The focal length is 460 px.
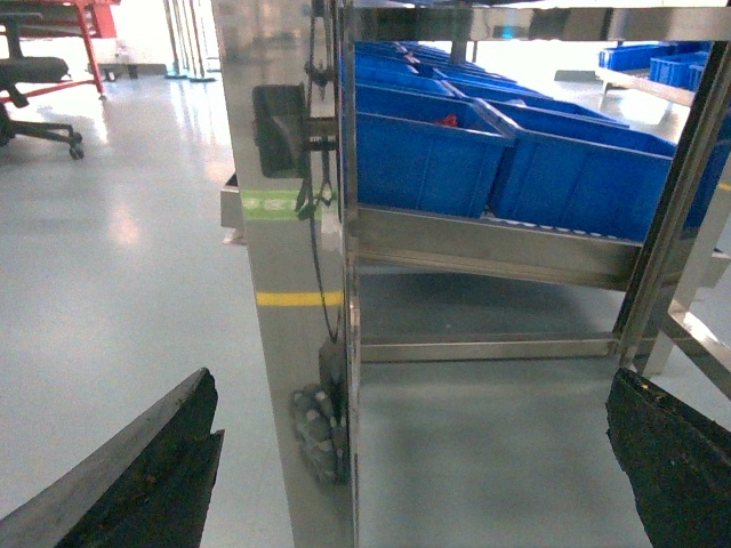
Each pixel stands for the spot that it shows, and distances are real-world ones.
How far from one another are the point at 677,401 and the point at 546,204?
2.852ft

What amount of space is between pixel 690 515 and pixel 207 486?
8.8cm

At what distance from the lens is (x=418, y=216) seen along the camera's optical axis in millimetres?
827

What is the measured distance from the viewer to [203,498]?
8.9cm

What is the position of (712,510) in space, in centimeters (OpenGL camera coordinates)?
(5.4, -3.6, -7.3)

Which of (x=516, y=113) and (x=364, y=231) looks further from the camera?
(x=516, y=113)

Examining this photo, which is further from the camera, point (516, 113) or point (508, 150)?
point (516, 113)

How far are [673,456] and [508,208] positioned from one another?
33.57 inches

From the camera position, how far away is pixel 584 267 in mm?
892

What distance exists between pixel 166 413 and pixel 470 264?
32.89 inches

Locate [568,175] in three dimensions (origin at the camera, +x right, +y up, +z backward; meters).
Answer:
(0.365, 0.204, -0.858)

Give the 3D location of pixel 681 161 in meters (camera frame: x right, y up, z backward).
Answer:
(0.507, 0.202, -0.750)

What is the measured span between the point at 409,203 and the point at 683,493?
818 mm

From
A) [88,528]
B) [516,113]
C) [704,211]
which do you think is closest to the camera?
[88,528]

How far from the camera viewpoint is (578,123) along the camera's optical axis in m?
1.124

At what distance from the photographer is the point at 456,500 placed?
70.6 centimetres

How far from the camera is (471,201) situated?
34.48 inches

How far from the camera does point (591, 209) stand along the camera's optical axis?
902 millimetres

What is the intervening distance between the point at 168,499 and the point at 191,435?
0.48 inches

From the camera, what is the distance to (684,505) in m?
0.078

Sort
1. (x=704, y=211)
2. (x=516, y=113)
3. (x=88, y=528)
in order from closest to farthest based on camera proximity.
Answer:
(x=88, y=528)
(x=704, y=211)
(x=516, y=113)

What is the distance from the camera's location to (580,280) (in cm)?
90.9

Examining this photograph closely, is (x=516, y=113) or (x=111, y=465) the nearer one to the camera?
(x=111, y=465)
